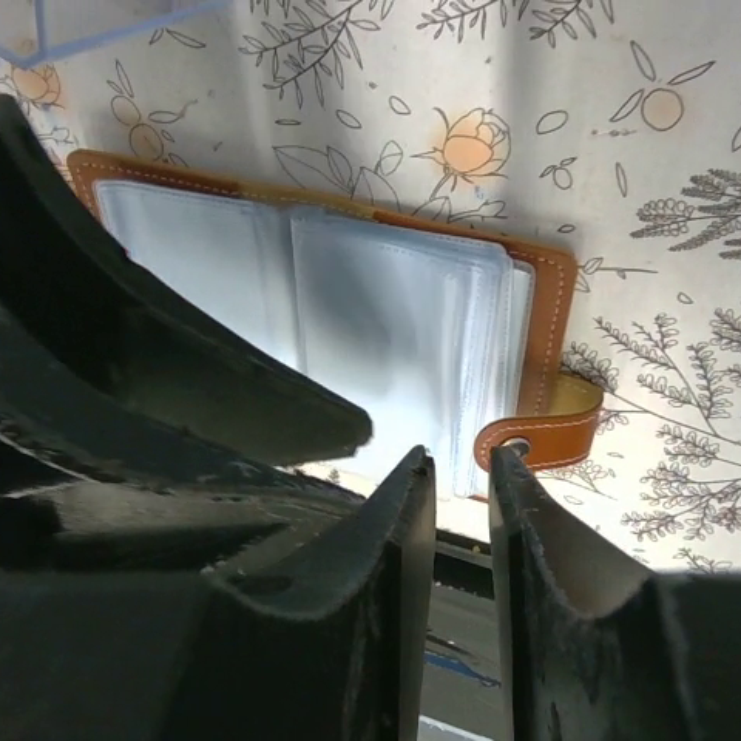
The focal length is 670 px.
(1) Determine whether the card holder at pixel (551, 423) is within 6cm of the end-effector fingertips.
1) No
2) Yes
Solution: 2) Yes
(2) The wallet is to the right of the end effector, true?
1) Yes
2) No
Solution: 2) No
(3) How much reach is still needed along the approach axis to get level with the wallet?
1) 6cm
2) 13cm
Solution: 1) 6cm
